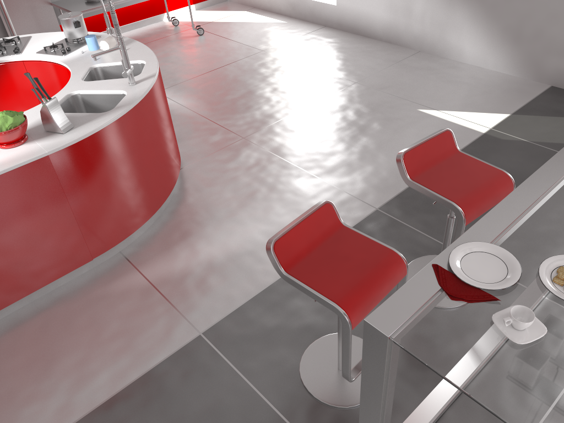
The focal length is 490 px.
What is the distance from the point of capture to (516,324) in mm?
1320

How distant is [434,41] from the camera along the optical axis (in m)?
5.42

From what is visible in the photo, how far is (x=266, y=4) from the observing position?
7.21 m

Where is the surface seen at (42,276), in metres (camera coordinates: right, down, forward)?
(-1.41, 0.38, 2.88)

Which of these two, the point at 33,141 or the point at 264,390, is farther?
the point at 33,141

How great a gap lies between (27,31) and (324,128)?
3960 millimetres

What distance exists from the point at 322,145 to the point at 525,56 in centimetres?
232

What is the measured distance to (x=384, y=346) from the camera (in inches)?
55.2

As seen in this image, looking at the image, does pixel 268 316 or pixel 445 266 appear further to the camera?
pixel 268 316

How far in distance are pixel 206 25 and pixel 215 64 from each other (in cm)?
151

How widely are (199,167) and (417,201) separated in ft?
5.75

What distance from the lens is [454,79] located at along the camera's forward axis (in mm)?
4967

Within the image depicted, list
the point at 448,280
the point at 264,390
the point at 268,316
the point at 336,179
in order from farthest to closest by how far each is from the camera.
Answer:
the point at 336,179
the point at 268,316
the point at 264,390
the point at 448,280

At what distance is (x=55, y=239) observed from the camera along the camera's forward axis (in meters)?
2.84

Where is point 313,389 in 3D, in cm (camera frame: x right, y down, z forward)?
(15, 86, 234)

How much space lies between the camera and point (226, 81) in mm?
5342

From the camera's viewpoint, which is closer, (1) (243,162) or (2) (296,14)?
(1) (243,162)

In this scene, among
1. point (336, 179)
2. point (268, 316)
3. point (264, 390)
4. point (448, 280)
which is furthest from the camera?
point (336, 179)

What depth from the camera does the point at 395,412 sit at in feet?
7.34

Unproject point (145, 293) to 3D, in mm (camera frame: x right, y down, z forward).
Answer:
(-819, 495, 2934)

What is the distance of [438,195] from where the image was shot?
228cm

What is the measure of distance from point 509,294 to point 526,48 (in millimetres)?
4093

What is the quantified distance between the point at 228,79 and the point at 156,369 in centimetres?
365
